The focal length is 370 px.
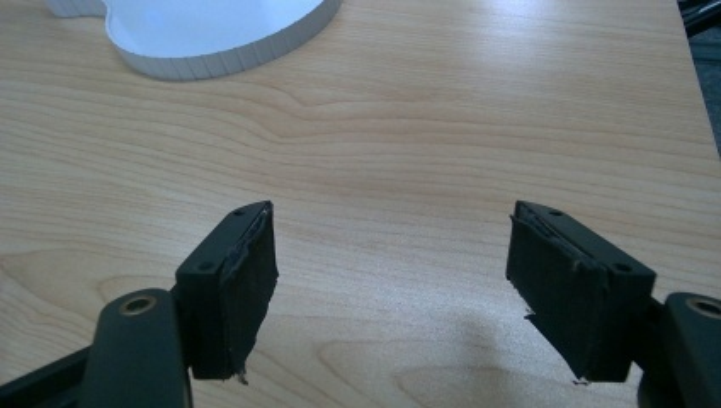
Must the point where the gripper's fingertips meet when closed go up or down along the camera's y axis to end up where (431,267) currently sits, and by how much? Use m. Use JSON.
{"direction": "down", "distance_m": 0.018}

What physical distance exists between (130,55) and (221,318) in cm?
23.8

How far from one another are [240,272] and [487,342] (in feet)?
0.295

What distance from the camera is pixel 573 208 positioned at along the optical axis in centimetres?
14.9

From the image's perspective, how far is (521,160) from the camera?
166 mm

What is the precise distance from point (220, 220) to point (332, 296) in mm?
65

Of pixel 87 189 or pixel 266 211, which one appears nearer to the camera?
pixel 266 211

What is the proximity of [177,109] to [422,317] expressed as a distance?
0.180 meters

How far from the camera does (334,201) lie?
0.539 ft

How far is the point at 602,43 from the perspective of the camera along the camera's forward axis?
204 mm

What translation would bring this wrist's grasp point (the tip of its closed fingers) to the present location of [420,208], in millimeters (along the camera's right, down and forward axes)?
(17, -5, 45)

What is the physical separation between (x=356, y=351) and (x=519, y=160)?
4.26 inches

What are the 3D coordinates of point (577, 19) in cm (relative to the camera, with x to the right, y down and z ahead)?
(13.0, -11.0, 21.9)

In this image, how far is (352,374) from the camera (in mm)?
123

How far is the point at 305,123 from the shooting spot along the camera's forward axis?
195mm

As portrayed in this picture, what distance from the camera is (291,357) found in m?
0.129

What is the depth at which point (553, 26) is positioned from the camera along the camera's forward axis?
21.9cm

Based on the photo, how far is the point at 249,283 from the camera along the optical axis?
79mm

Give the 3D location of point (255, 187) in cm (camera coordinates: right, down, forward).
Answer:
(-4.9, -0.7, 17.4)

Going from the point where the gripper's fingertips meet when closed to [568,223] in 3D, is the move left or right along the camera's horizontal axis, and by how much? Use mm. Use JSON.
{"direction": "right", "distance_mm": 38}

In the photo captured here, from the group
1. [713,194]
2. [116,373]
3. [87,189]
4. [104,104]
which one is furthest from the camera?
[104,104]

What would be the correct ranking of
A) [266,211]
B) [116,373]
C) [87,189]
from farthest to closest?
1. [87,189]
2. [266,211]
3. [116,373]

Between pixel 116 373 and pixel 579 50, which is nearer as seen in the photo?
pixel 116 373

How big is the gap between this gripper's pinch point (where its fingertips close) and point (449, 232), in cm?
4.6

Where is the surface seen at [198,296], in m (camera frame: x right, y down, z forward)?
(-0.029, 0.017, 0.066)

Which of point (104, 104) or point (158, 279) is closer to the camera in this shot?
point (158, 279)

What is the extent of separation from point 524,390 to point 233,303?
0.315ft
